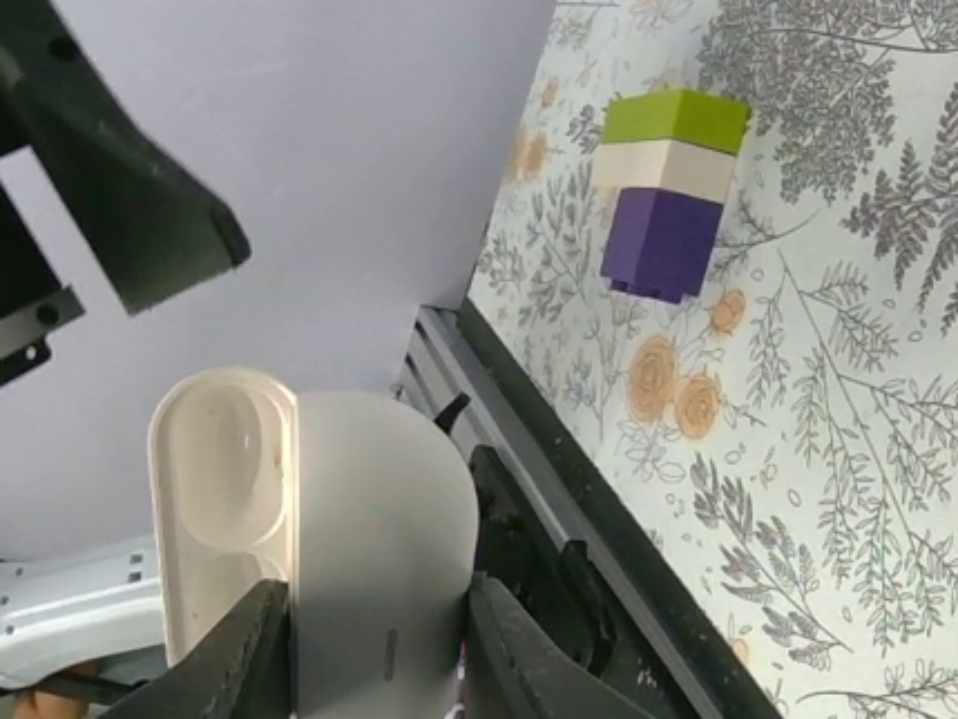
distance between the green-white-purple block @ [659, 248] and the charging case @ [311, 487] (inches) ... 12.4
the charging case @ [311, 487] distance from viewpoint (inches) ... 4.8
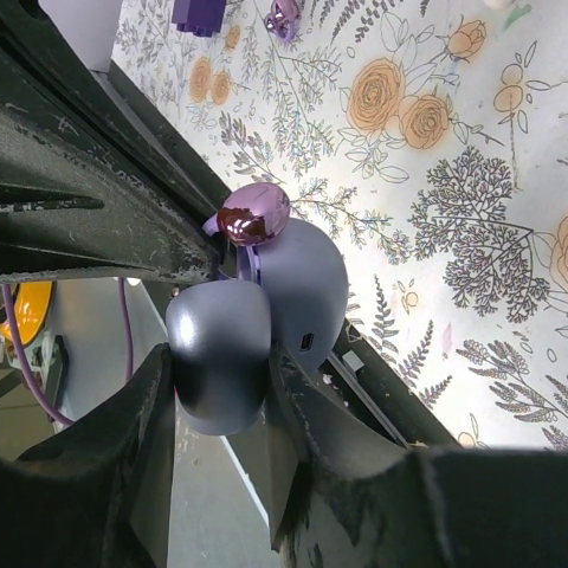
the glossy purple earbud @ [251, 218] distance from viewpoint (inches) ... 4.9
